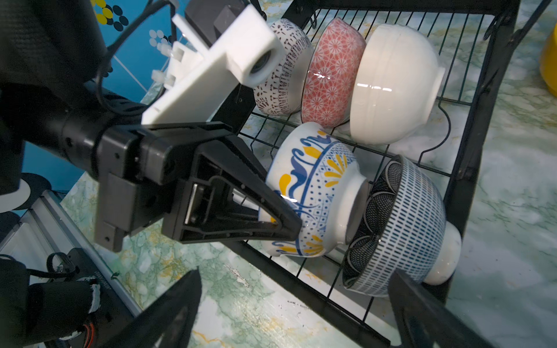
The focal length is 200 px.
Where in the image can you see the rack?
[470,150]

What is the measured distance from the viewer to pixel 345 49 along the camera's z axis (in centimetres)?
19.0

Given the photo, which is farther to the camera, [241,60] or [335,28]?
[335,28]

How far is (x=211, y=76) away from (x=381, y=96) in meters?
0.142

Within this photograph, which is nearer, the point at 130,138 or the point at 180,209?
the point at 130,138

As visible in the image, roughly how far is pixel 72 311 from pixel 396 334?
0.384 m

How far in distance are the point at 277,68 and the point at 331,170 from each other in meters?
0.143

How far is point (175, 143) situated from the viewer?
103 millimetres

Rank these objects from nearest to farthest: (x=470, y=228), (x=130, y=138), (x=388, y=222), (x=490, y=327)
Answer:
(x=130, y=138) < (x=388, y=222) < (x=490, y=327) < (x=470, y=228)

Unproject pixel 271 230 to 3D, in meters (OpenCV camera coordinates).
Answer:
(-0.012, 0.040, 0.136)

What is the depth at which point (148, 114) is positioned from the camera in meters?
0.112

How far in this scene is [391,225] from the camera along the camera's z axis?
123 millimetres

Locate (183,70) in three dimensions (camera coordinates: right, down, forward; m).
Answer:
(-0.068, -0.060, 0.125)

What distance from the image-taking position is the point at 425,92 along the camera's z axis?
0.175 meters

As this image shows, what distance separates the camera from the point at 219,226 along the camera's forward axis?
0.139 meters

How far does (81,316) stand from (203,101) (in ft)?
1.102

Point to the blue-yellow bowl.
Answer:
(319, 186)

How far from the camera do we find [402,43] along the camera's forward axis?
0.175 m

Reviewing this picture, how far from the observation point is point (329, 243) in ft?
0.495
